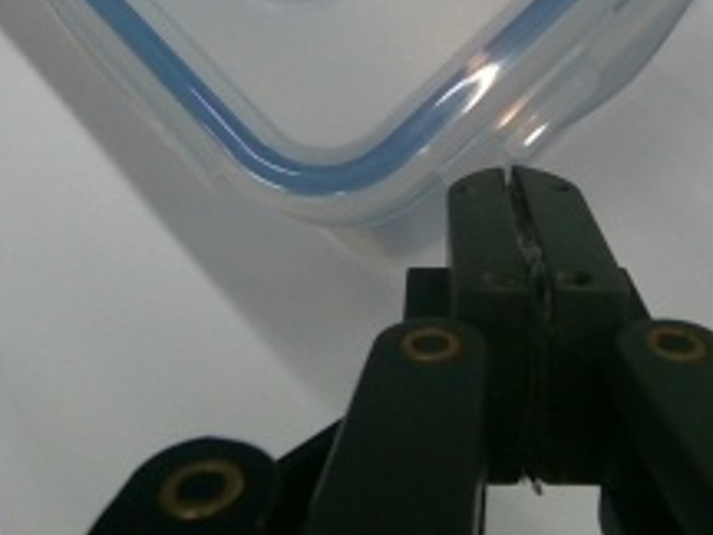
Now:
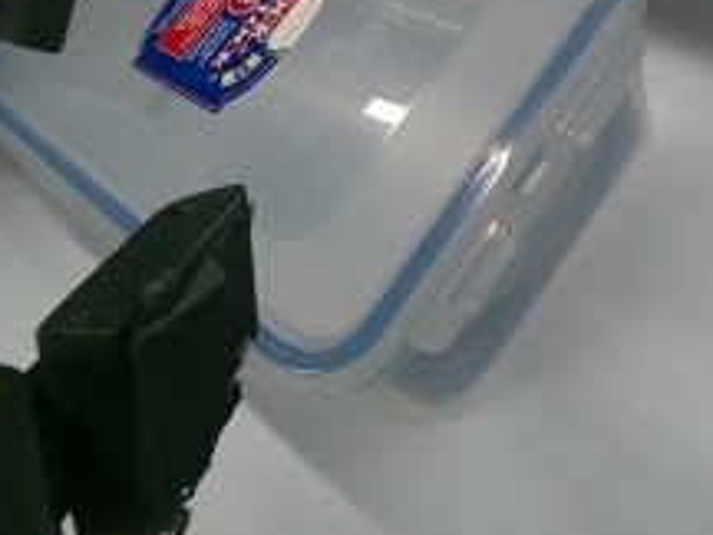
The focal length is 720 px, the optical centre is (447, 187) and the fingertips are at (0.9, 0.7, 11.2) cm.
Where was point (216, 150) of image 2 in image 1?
out of view
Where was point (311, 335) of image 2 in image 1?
[298, 139]
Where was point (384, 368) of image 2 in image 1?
[392, 203]
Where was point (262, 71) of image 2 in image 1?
out of view
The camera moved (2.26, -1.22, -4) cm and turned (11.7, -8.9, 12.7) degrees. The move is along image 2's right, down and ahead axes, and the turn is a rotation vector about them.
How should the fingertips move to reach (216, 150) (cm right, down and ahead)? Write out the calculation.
In image 1: out of view, so can't triangulate
Depth by eye ≈ 17.3 cm
Right of the camera = (x − centre x) × depth / focal length = (216 − 447) × 17.3 / 720 = -5.6 cm
Down from the camera = (y − centre y) × depth / focal length = (150 − 187) × 17.3 / 720 = -0.9 cm
From the fingertips = (right, down, depth) − fingertips = (-5.6, -0.9, 17.3) − (0.9, 0.7, 11.2) = (-6.5, -1.6, 6.1) cm
Between the fingers? no
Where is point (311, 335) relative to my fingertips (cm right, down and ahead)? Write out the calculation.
In image 1: (298, 139)
Lens distortion: small
Without the rotation = (298, 139) rotated by (-11.7, 8.9, -12.7) degrees = (420, 307)
Disparity in x = 420 − 311 = 109 px
Pixels from centre = 420 − 447 = -27 px
Depth = (focal length × move right − pixels from centre × move ahead) / disparity = (720 × 2.26 − (-27) × (-4)) / 109 = (1627.2 − 108) / 109 = 1519.2 / 109 = 13.9 cm
Right of the camera = (x − centre x) × depth / focal length = (311 − 447) × 13.9 / 720 = -2.6 cm
Down from the camera = (y − centre y) × depth / focal length = (335 − 187) × 13.9 / 720 = 2.9 cm
From the fingertips = (right, down, depth) − fingertips = (-2.6, 2.9, 13.9) − (0.9, 0.7, 11.2) = (-3.5, 2.2, 2.7) cm
Between the fingers? no
